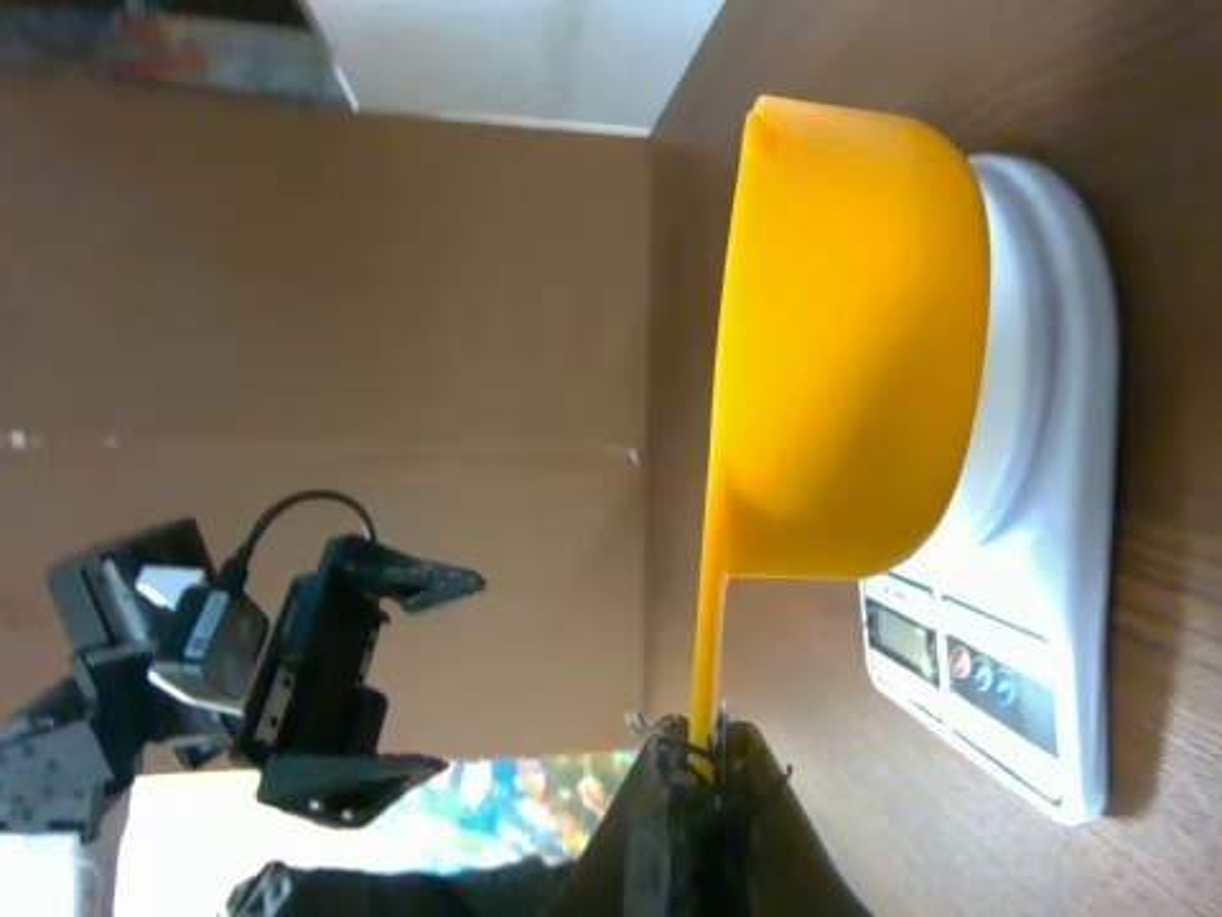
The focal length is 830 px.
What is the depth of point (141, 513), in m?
0.982
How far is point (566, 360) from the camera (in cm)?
108.5
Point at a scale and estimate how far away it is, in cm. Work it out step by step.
Pixel: (983, 615)
Endpoints: (982, 768), (997, 157)
Size in the image = √((997 − 982)² + (768 − 157)²) = 611 px
Real size ≈ 21.7 cm
Depth = focal length × real size ÷ size in the image = 830 × 21.7 ÷ 611 = 29.5 cm
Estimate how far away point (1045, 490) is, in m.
0.256
